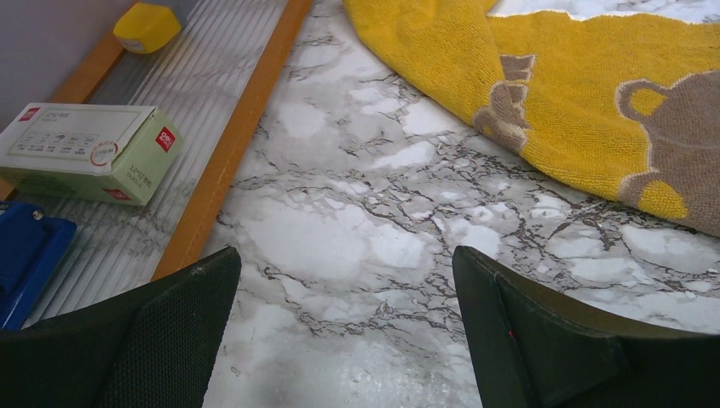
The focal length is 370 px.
Q: Where does the red logo located at (117,194) sit laterally compared with the fingertips?
A. right by 14.4 cm B. left by 14.4 cm
A: B.
Q: Is the small yellow block located at (147,25) at a distance of less than 70 cm from the tips of the gripper fingers?
A. No B. Yes
A: B.
Q: Ignoring left-right and up-down, how far ahead of the fingers along the gripper's pointing direction is the red logo located at (117,194)?
A. 14.7 cm B. 7.1 cm C. 30.1 cm
A: B.
